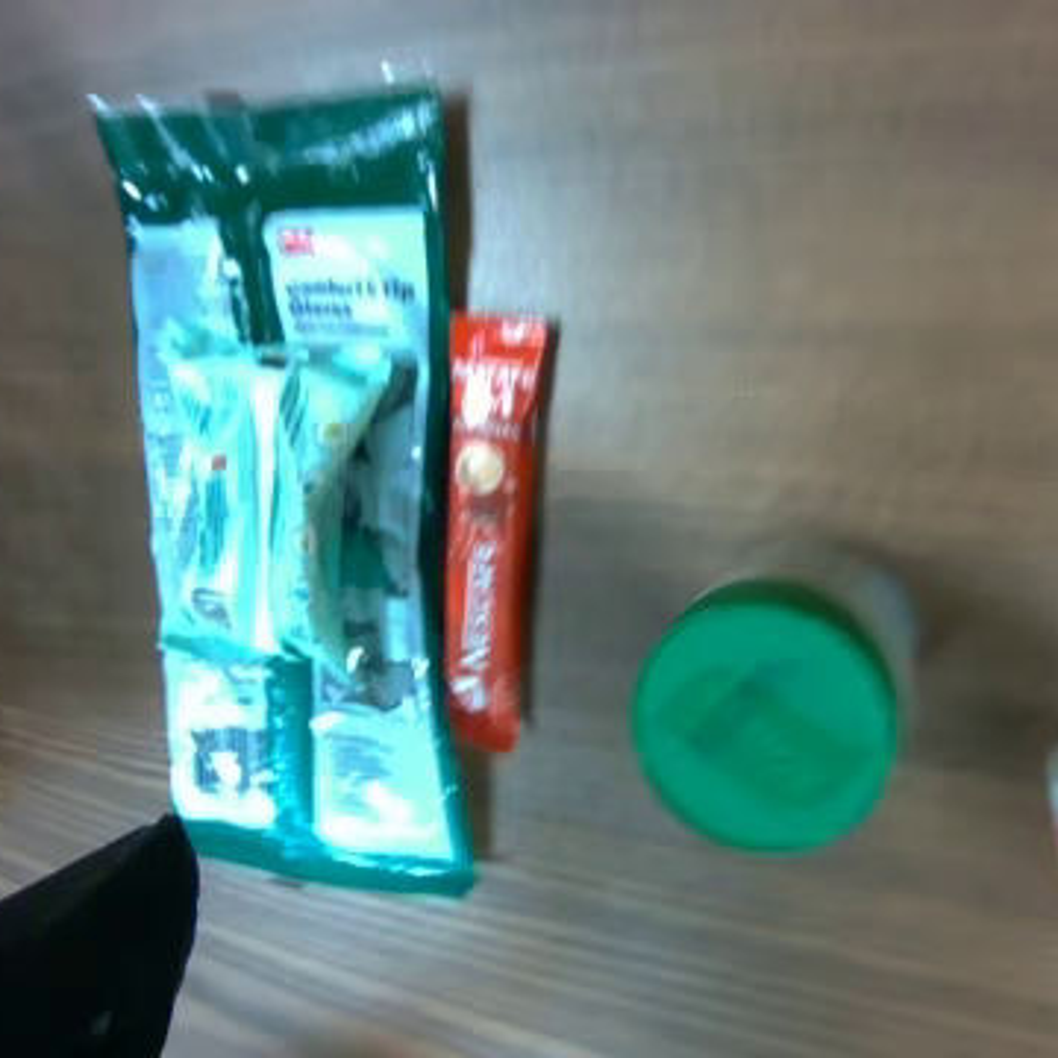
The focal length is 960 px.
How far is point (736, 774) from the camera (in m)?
0.23
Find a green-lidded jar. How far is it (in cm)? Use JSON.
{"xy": [774, 680], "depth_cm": 22.8}
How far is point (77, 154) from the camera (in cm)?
37.1
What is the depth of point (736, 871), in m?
0.34
